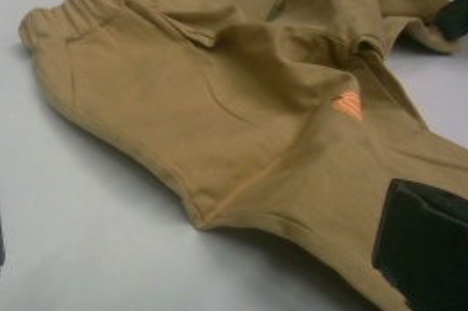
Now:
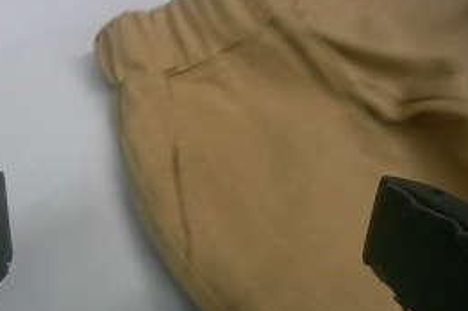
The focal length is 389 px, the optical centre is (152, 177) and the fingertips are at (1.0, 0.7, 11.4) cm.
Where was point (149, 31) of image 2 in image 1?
[52, 18]
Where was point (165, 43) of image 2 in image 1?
[63, 24]
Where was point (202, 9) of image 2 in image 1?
[83, 2]
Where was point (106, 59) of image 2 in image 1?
[26, 36]
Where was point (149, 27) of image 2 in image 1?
[51, 16]
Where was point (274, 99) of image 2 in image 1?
[135, 44]
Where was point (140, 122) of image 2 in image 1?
[48, 60]
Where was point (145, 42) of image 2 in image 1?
[50, 24]
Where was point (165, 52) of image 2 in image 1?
[63, 29]
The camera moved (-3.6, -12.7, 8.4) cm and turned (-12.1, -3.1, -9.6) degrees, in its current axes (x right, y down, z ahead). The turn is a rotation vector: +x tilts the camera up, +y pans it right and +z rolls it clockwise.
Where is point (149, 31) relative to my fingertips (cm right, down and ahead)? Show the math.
Same point in image 1: (52, 18)
Lens distortion: small
Corrected for the turn = (52, 18) rotated by (12.1, 3.1, 9.6) degrees = (101, -101)
Parallax in y = -101 - 31 = -132 px
Pixels from centre = -101 - 177 = -278 px
Depth = (focal length * move down - pixels from centre * move ahead) / parallax = (389 * (-12.7) - (-278) * 8.4) / (-132) = (-4940.3 - (-2335.2)) / (-132) = -2605.1 / (-132) = 19.7 cm
Right of the camera = (x - centre x) * depth / focal length = (149 - 152) * 19.7 / 389 = -0.2 cm
Down from the camera = (y - centre y) * depth / focal length = (31 - 177) * 19.7 / 389 = -7.4 cm
Offset = (right, down, depth) - fingertips = (-0.2, -7.4, 19.7) - (1.0, 0.7, 11.4) = (-1.2, -8.1, 8.3) cm
Would the fingertips close on that exact spot? no
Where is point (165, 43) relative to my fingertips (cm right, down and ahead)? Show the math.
Same point in image 1: (63, 24)
Lens distortion: small
Corrected for the turn = (63, 24) rotated by (12.1, 3.1, 9.6) degrees = (113, -92)
Parallax in y = -92 - 43 = -135 px
Pixels from centre = -92 - 177 = -269 px
Depth = (focal length * move down - pixels from centre * move ahead) / parallax = (389 * (-12.7) - (-269) * 8.4) / (-135) = (-4940.3 - (-2259.6)) / (-135) = -2680.7 / (-135) = 19.9 cm
Right of the camera = (x - centre x) * depth / focal length = (165 - 152) * 19.9 / 389 = 0.7 cm
Down from the camera = (y - centre y) * depth / focal length = (43 - 177) * 19.9 / 389 = -6.9 cm
Offset = (right, down, depth) - fingertips = (0.7, -6.9, 19.9) - (1.0, 0.7, 11.4) = (-0.3, -7.6, 8.5) cm
Would the fingertips close on that exact spot? no
